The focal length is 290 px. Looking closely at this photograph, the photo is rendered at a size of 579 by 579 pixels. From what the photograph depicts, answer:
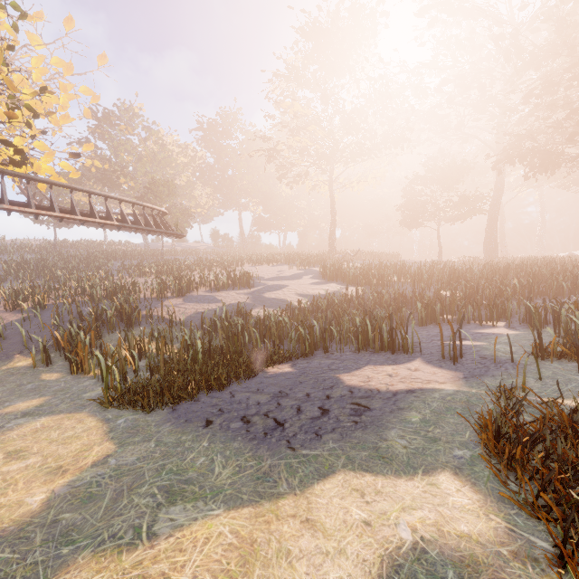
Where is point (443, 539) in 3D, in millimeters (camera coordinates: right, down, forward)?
(1336, 2167, 2508)

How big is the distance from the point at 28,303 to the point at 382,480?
22161 millimetres

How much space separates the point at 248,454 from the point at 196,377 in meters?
3.04

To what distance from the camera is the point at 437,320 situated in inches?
521

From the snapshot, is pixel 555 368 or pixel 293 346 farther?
pixel 293 346

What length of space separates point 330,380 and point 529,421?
139 inches

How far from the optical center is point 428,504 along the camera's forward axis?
289 centimetres

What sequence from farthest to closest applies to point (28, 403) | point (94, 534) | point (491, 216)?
1. point (491, 216)
2. point (28, 403)
3. point (94, 534)

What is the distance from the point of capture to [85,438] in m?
4.79

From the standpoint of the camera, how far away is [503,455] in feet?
11.5

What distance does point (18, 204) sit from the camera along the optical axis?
1354 centimetres

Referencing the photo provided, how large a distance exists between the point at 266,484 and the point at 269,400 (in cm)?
245

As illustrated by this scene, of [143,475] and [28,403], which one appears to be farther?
[28,403]

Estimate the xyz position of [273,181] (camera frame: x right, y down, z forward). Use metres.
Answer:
(-3.71, -25.32, 67.81)

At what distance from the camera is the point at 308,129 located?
26.2 m

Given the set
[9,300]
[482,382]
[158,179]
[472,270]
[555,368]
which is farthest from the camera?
[158,179]

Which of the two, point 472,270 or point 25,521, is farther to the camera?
point 472,270

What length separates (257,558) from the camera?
2.45 metres

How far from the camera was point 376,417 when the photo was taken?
4715mm

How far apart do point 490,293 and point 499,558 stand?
49.6 feet

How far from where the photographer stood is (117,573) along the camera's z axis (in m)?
2.40

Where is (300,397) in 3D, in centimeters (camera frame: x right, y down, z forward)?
(23, 217, 580)

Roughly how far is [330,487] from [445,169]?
131ft
